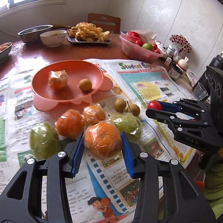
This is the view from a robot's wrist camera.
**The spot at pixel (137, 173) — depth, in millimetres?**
approximately 66 millimetres

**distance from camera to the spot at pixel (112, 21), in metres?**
approximately 0.896 metres

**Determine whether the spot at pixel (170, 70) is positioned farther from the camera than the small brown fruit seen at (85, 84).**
yes

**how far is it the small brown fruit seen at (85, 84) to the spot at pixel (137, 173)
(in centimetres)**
approximately 17.9 centimetres

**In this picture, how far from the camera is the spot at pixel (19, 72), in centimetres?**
approximately 18.5 centimetres

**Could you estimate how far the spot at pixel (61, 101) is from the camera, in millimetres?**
approximately 154 millimetres

